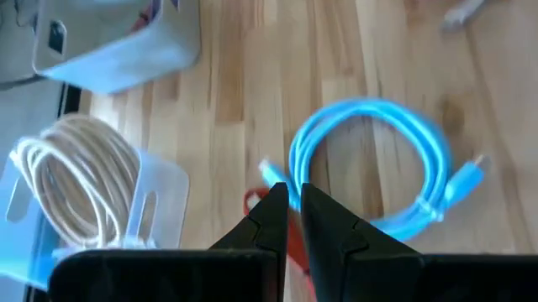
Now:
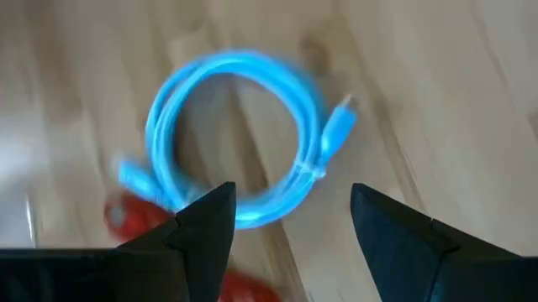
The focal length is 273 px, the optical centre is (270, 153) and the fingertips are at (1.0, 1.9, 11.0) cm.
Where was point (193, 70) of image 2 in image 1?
[340, 109]
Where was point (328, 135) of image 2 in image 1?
[454, 186]
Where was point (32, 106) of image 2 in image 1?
[208, 110]
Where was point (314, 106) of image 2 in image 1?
[444, 158]
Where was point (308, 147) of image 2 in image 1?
[431, 191]
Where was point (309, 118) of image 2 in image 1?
[438, 167]
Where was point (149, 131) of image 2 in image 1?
[293, 149]
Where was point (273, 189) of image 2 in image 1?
[388, 219]
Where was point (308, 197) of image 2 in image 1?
[421, 235]
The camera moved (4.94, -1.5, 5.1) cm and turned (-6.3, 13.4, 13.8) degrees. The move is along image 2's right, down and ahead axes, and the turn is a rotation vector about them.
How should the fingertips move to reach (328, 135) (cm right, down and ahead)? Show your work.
In image 1: (454, 186)
Lens distortion: small
Without the rotation = (454, 186) rotated by (6.3, -13.4, -13.8) degrees = (372, 121)
Shift in x = 372 - 328 = 44 px
Pixels from centre = 372 - 270 = 102 px
Depth = (focal length × move right - pixels from centre × move ahead) / shift = (273 × 4.94 - 102 × 5.1) / 44 = (1348.62 - 520.2) / 44 = 828.42 / 44 = 18.8 cm
Right of the camera = (x - centre x) × depth / focal length = (328 - 270) × 18.8 / 273 = 4.0 cm
Down from the camera = (y - centre y) × depth / focal length = (135 - 153) × 18.8 / 273 = -1.2 cm
From the fingertips = (right, down, depth) - fingertips = (4.0, -1.2, 18.8) - (1.0, 1.9, 11.0) = (3.0, -3.1, 7.8) cm
Would the fingertips close on that exact spot? no
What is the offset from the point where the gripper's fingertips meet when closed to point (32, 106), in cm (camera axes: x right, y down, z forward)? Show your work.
In image 1: (208, 110)
Lens distortion: small
Without the rotation = (208, 110) rotated by (6.3, -13.4, -13.8) degrees = (120, 100)
Shift in x = 120 - 32 = 88 px
Pixels from centre = 120 - 270 = -150 px
Depth = (focal length × move right - pixels from centre × move ahead) / shift = (273 × 4.94 - (-150) × 5.1) / 88 = (1348.62 - (-765)) / 88 = 2113.62 / 88 = 24.0 cm
Right of the camera ≈ -21.3 cm
Down from the camera ≈ -4.2 cm
From the fingertips = (right, down, depth) - fingertips = (-21.3, -4.2, 24.0) - (1.0, 1.9, 11.0) = (-22.3, -6.1, 13.0) cm
Would the fingertips close on that exact spot? no
